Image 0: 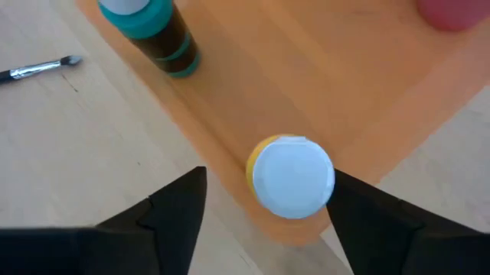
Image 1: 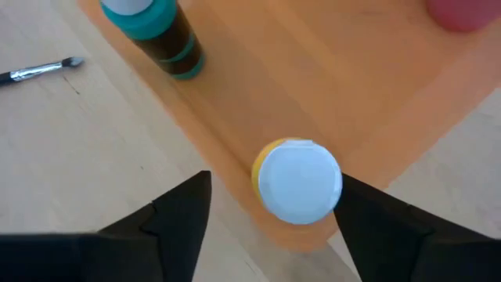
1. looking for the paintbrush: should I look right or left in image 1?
left
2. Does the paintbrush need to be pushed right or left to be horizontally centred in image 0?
right
